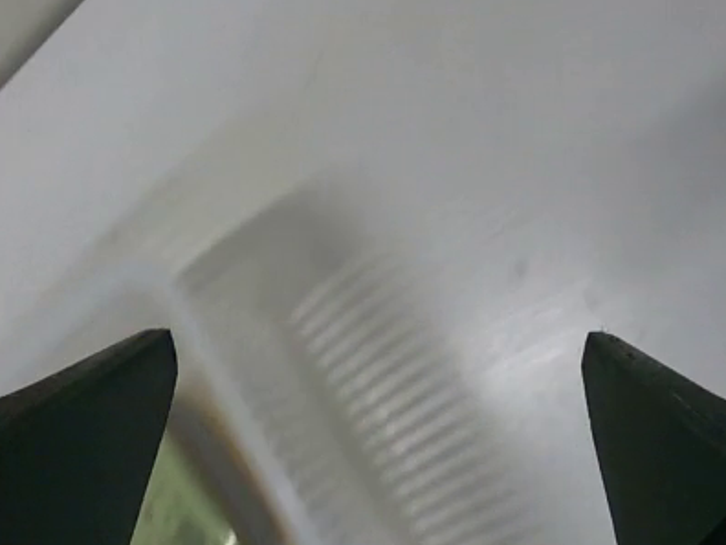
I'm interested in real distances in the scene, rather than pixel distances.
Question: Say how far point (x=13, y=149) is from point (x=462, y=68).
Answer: 34.4 cm

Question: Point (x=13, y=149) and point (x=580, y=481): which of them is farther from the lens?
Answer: Point (x=13, y=149)

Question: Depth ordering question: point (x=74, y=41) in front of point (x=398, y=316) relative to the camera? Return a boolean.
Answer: False

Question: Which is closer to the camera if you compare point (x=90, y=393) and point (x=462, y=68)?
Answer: Point (x=90, y=393)

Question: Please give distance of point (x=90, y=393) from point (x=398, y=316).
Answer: 28.2 cm

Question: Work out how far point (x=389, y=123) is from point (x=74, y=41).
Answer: 24.6 cm

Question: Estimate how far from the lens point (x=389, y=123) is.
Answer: 38.2 cm

